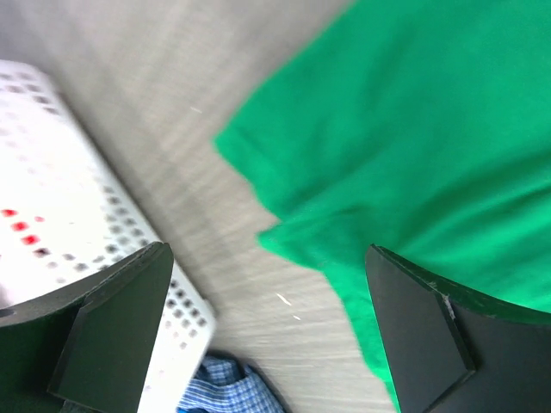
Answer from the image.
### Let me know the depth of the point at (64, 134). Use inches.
10 in.

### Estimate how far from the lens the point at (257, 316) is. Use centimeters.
28 cm.

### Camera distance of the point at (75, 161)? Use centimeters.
26 cm.

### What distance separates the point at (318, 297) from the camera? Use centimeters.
23 cm.

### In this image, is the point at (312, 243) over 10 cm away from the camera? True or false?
True.

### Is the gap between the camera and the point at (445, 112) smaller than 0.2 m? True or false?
True.

